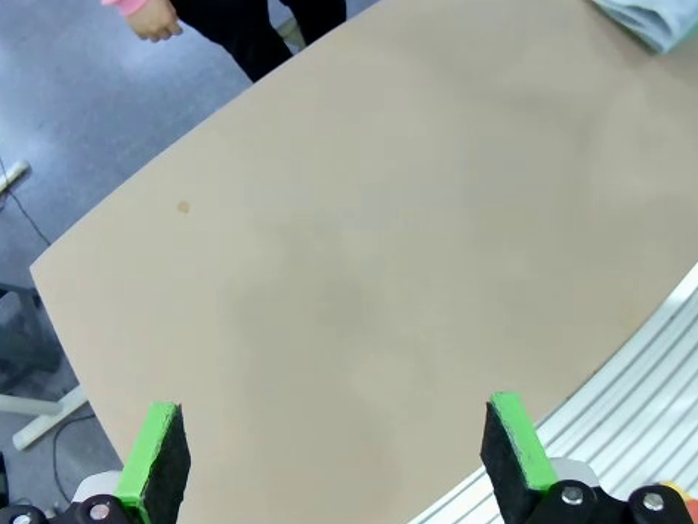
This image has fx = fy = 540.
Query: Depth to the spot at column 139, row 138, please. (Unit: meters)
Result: It's about 1.855 meters away.
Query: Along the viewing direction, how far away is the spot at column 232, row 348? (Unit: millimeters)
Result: 641 millimeters.
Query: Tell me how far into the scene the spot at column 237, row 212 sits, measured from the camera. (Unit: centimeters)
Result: Its depth is about 69.7 centimeters.
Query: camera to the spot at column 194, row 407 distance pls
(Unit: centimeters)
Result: About 62.4 centimeters.
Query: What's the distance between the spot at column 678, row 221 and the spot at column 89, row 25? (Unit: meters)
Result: I'd say 2.454 meters.
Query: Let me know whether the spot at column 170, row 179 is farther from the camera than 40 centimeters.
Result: Yes.
